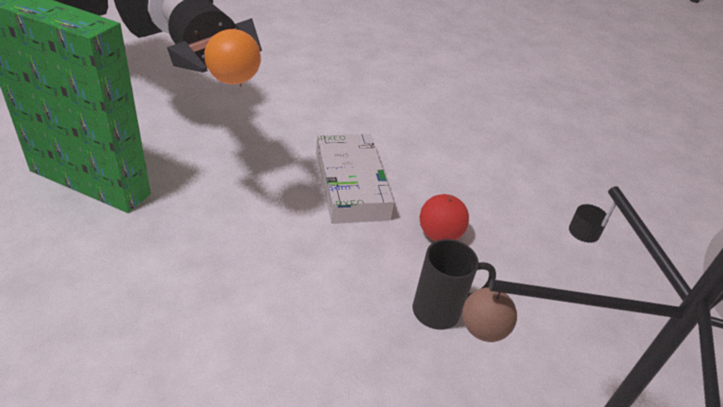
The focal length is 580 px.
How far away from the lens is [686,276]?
90.5 centimetres

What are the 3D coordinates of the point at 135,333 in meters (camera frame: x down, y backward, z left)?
(0.163, -0.724, 0.282)

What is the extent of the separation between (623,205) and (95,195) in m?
0.744

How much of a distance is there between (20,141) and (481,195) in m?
0.739

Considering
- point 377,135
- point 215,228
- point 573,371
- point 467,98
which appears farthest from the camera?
point 467,98

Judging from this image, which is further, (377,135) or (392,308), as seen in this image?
(377,135)

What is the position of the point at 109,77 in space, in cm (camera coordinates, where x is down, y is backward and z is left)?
(-16.0, -74.2, 32.2)

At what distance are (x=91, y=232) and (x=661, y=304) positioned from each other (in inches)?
29.24

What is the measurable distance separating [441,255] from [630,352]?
28.8 centimetres

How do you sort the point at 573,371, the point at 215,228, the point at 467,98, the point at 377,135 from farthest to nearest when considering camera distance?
1. the point at 467,98
2. the point at 377,135
3. the point at 215,228
4. the point at 573,371

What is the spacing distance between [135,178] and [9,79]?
0.692 ft

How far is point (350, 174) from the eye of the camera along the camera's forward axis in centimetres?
94.0

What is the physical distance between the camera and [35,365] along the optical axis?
67.8 centimetres

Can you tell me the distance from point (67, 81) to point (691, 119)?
1.223 meters

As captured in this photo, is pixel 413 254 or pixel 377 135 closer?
pixel 413 254

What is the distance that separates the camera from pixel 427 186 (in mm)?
1003

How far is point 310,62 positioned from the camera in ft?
4.208

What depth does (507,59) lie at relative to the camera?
1.396m

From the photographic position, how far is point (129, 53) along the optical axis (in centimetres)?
122.8

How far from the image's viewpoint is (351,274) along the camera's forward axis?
83.4 centimetres

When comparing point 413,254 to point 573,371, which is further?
point 413,254

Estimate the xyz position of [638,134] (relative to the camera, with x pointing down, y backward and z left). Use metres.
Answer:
(-0.143, -1.204, -0.575)

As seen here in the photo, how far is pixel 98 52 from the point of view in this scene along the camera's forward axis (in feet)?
2.325
